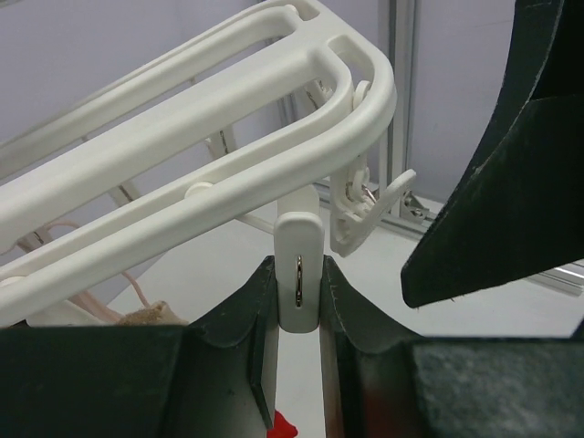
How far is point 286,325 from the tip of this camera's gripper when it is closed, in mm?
33

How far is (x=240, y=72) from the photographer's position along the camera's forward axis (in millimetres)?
142

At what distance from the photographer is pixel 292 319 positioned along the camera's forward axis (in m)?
0.120

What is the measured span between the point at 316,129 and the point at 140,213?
0.060 metres

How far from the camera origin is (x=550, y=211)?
0.369 feet

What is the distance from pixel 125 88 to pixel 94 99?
0.019 meters

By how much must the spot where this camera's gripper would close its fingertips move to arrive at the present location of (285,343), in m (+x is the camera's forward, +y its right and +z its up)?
(0.379, -0.018, -0.165)

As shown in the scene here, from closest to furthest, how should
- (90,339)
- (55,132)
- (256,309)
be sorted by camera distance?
(90,339) → (256,309) → (55,132)

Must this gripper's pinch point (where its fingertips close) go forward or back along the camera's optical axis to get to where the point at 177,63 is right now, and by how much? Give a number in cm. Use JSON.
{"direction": "forward", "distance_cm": 3.7}

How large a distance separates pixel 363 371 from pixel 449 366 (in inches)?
0.70

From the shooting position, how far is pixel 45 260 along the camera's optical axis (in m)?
0.112

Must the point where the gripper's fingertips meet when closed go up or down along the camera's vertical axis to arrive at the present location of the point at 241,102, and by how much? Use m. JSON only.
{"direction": "up", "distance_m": 0.065}

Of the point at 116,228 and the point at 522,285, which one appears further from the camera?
the point at 522,285

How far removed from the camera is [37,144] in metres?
0.195

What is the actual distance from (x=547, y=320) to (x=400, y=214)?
0.863 ft

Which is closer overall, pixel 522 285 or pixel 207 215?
pixel 207 215

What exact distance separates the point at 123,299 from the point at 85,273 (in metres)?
0.590

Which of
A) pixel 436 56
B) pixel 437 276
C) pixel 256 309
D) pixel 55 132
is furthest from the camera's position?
pixel 436 56

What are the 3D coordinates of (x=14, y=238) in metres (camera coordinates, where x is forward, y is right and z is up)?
(0.147, -0.118, -0.008)

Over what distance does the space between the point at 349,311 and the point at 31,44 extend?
533 mm

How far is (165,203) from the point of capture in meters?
0.110

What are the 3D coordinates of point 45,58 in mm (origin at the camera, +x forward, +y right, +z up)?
(444, -317, 202)

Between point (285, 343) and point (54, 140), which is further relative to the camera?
point (285, 343)

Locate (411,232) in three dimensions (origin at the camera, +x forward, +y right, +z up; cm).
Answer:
(62.9, 20.4, -2.2)

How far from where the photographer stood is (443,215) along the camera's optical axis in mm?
112

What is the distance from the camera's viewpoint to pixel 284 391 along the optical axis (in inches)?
18.84

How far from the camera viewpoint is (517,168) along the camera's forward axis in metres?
0.106
